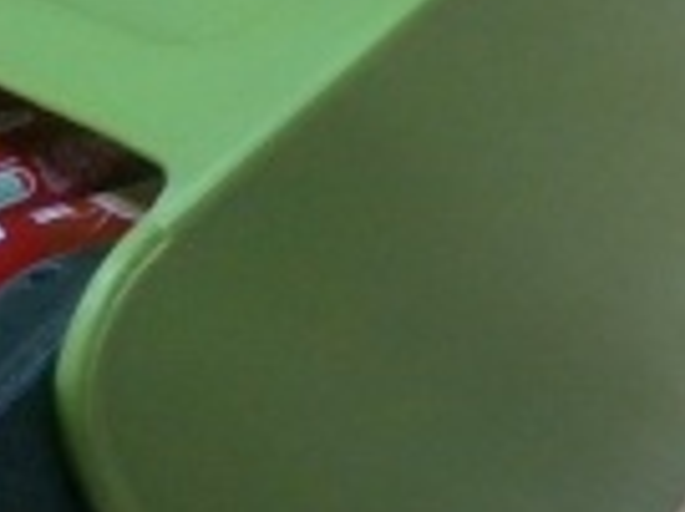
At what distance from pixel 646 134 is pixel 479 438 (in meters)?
0.041

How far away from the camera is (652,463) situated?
0.168 meters

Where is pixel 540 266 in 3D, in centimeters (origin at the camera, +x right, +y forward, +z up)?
(2.2, 11.7, -0.1)

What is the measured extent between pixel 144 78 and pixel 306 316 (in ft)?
0.073

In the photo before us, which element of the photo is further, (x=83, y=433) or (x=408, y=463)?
(x=408, y=463)

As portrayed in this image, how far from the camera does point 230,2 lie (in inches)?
3.84

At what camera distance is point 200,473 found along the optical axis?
8.5cm

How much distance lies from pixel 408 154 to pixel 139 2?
0.029 metres

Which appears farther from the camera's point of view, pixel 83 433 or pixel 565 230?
pixel 565 230

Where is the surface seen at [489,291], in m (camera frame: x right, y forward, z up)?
(0.015, 0.111, -0.004)

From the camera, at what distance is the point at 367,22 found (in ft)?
0.284

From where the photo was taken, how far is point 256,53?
0.087 m

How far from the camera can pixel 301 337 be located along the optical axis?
0.293ft

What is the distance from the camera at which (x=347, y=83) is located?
0.084m

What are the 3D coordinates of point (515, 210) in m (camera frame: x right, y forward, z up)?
(0.017, 0.109, 0.005)

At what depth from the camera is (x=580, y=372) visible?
13.4 cm

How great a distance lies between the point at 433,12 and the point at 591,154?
0.036m

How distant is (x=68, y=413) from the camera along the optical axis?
6.8 cm
